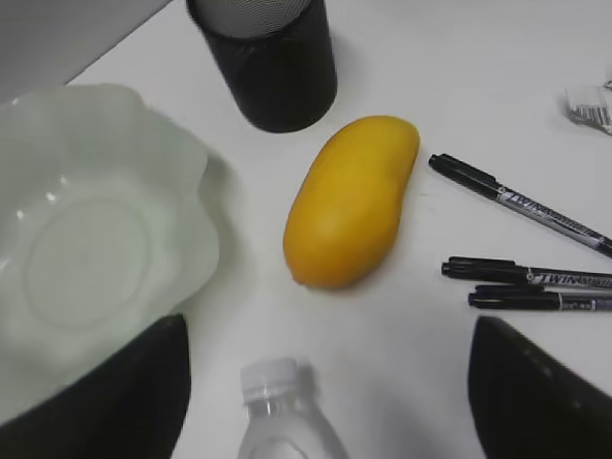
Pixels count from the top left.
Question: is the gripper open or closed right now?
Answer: it's open, with a wide gap between the two dark fingers.

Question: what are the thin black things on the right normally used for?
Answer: writing or marking

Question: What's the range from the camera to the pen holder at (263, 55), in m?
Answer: 0.290 m.

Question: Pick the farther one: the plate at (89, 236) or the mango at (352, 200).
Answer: The plate.

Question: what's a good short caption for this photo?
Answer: assorted items on a white table

